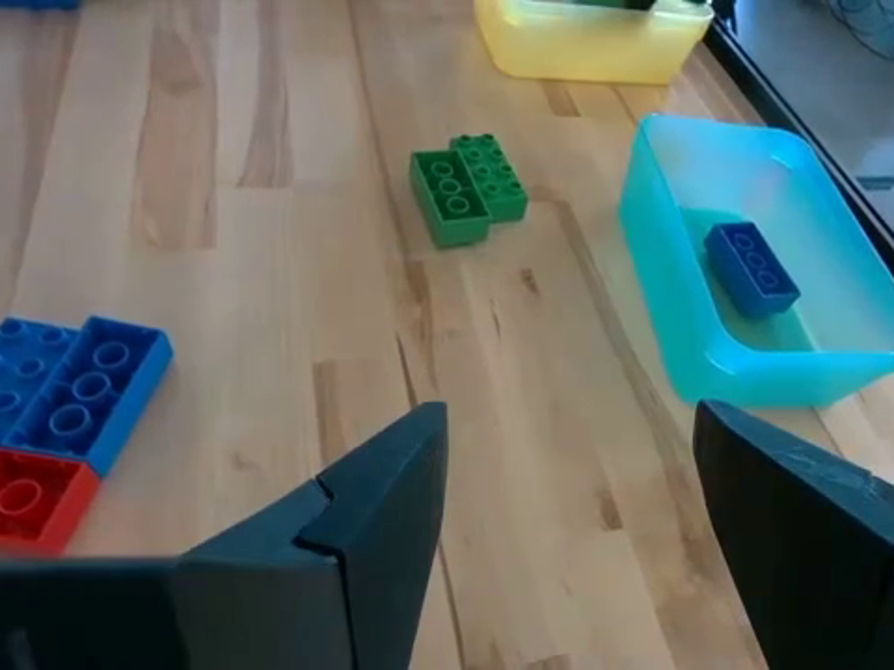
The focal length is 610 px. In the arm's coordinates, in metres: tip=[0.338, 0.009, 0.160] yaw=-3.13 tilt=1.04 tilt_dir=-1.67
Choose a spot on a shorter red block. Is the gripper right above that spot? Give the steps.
Shorter red block: pixel (21, 509)
Spot straight below the gripper: (476, 638)
Gap right in the image ≈ -0.169 m
Gap up in the image ≈ 0.029 m
Image right, in the arm's axes = (cos(yaw), sin(yaw)) = (cos(-3.13), sin(-3.13)) = (-1.000, -0.012)
Image up, in the arm's axes = (-sin(yaw), cos(yaw)) = (0.012, -1.000)
Move = gap right * image right + gap up * image up = -0.169 * (-1.000, -0.012) + 0.029 * (0.012, -1.000) = (0.169, -0.027) m
Target = tip + move = (0.338, 0.009) + (0.169, -0.027) = (0.507, -0.018) m
Distance to move = sqrt(0.169^2 + (-0.027)^2) = 0.171 m
Lined up (within 0.02 m)? 0.171 >= 0.02, so no
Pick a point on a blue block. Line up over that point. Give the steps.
Blue block: pixel (758, 285)
Spot straight below the gripper: (476, 638)
Gap right in the image ≈ 0.159 m
Gap up in the image ≈ 0.200 m
Image right, in the arm's axes = (cos(yaw), sin(yaw)) = (cos(-3.13), sin(-3.13)) = (-1.000, -0.012)
Image up, in the arm's axes = (-sin(yaw), cos(yaw)) = (0.012, -1.000)
Move = gap right * image right + gap up * image up = 0.159 * (-1.000, -0.012) + 0.200 * (0.012, -1.000) = (-0.157, -0.202) m
Target = tip + move = (0.338, 0.009) + (-0.157, -0.202) = (0.181, -0.193) m
Distance to move = sqrt((-0.157)^2 + (-0.202)^2) = 0.256 m
Lined up already (within 0.02 m)? 0.256 >= 0.02, so no
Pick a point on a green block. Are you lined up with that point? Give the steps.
Green block: pixel (455, 213)
Spot straight below the gripper: (476, 638)
Gap right in the image ≈ -0.028 m
Gap up in the image ≈ 0.220 m
Image right, in the arm's axes = (cos(yaw), sin(yaw)) = (cos(-3.13), sin(-3.13)) = (-1.000, -0.012)
Image up, in the arm's axes = (-sin(yaw), cos(yaw)) = (0.012, -1.000)
Move = gap right * image right + gap up * image up = -0.028 * (-1.000, -0.012) + 0.220 * (0.012, -1.000) = (0.031, -0.220) m
Target = tip + move = (0.338, 0.009) + (0.031, -0.220) = (0.369, -0.211) m
Distance to move = sqrt(0.031^2 + (-0.220)^2) = 0.222 m
Lined up (within 0.02 m)? 0.222 >= 0.02, so no
